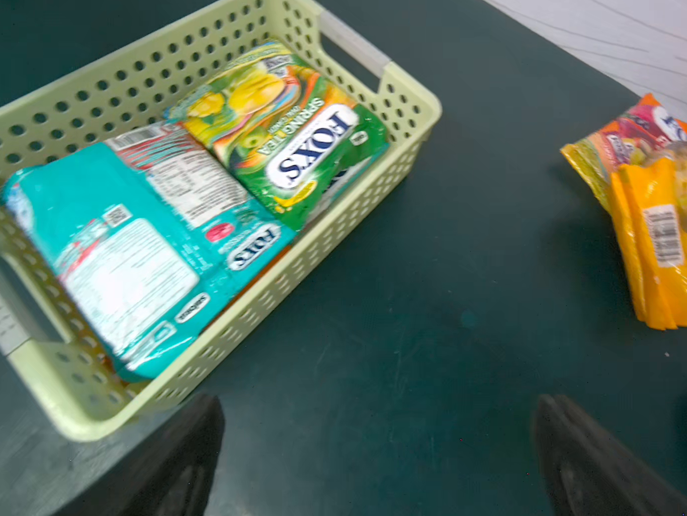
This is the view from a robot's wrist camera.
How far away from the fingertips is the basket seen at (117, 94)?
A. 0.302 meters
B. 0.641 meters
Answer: A.
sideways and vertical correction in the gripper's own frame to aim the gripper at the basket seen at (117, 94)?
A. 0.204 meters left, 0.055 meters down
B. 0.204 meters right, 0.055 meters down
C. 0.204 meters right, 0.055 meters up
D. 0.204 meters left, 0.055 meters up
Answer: D.
